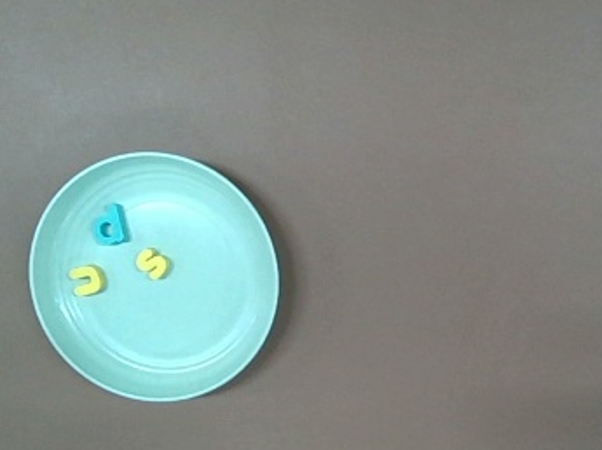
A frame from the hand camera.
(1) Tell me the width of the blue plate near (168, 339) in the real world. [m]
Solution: 0.198 meters.
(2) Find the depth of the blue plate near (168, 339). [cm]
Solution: 55.3 centimeters.
